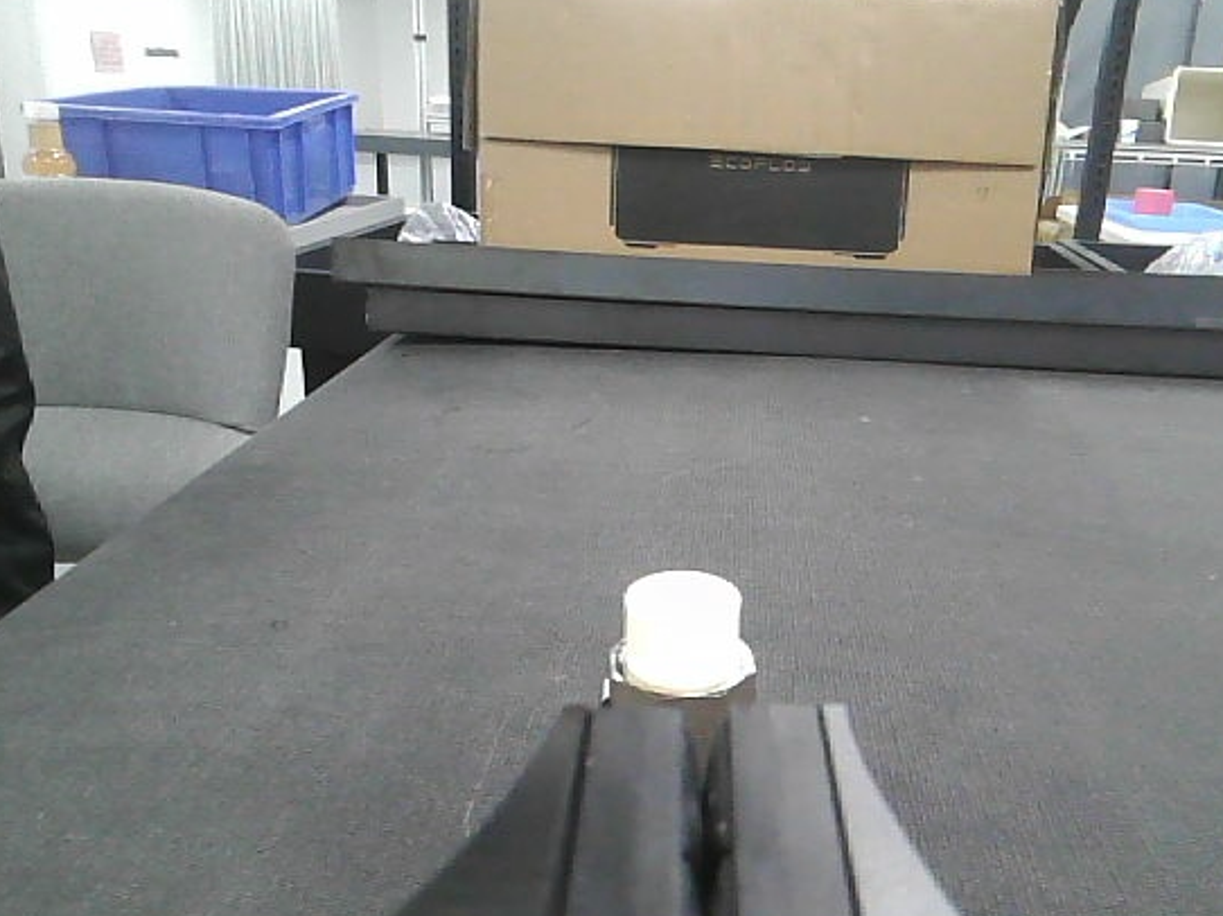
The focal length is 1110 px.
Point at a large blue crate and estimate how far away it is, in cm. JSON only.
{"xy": [274, 150], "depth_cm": 148.4}
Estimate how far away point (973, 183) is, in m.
0.903
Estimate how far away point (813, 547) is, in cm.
57.1
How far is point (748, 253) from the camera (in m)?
0.921
